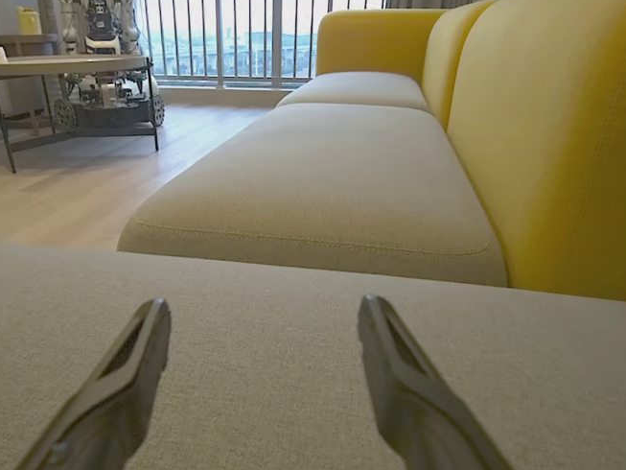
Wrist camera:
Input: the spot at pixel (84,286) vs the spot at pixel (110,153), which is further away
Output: the spot at pixel (110,153)
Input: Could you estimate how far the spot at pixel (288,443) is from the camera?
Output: 26 centimeters
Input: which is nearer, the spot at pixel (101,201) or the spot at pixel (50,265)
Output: the spot at pixel (50,265)
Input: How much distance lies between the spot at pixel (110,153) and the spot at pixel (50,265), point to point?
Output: 184 centimeters
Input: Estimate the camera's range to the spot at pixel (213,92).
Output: 329 centimeters
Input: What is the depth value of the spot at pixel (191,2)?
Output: 317 centimeters
